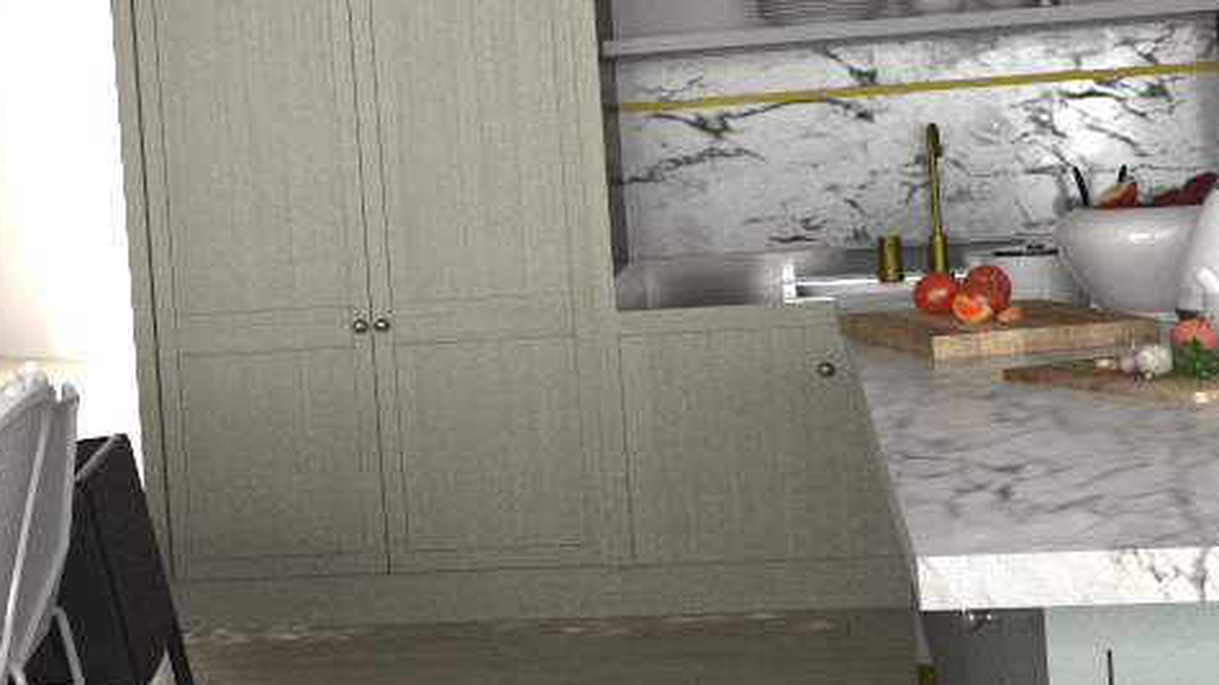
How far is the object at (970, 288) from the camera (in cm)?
302.3
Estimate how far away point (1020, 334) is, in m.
3.002
